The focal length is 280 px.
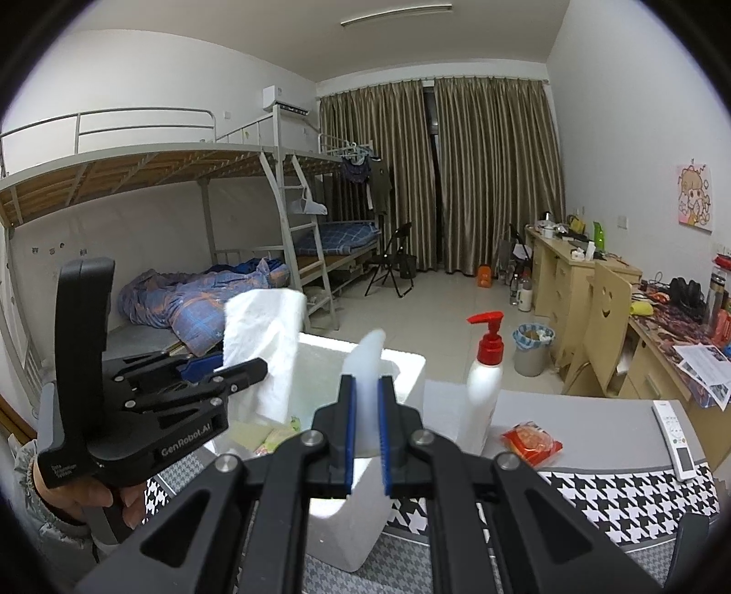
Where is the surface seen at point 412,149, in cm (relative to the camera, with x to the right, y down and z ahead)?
(60.5, -213.8, 321.2)

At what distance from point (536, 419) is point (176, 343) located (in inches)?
60.36

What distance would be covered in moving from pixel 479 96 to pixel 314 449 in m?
4.002

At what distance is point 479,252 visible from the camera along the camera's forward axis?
339.8cm

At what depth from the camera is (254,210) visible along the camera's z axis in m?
2.780

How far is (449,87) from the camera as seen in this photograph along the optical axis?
2645 millimetres

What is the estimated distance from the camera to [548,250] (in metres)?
2.013

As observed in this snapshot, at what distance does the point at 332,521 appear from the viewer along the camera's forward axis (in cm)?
12.3

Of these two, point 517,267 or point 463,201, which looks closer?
point 517,267

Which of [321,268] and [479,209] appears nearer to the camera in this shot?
[321,268]

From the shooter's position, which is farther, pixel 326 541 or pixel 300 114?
pixel 300 114

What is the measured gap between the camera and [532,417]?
353mm

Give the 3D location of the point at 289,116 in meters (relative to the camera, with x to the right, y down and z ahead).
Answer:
(-1.015, -2.590, 2.965)

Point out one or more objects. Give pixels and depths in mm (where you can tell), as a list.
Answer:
- houndstooth tabletop (631, 498)
- white foam strip (369, 361): 128 mm

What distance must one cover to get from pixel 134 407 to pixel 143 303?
1916mm

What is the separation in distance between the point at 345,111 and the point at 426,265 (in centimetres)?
256.6

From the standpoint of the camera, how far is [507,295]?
9.284 feet

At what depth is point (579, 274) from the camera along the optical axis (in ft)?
4.149
